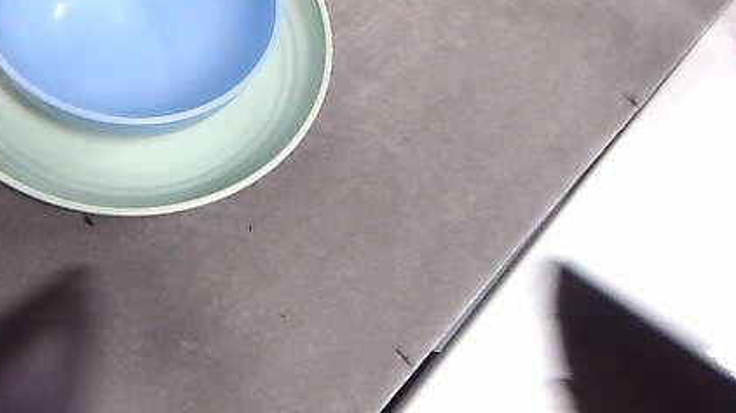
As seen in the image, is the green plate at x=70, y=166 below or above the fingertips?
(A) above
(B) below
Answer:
A
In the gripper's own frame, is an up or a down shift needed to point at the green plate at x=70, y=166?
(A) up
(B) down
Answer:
B
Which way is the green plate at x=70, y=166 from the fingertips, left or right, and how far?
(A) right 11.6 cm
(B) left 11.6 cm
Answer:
B
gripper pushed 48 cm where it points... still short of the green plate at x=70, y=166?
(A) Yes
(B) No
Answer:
B
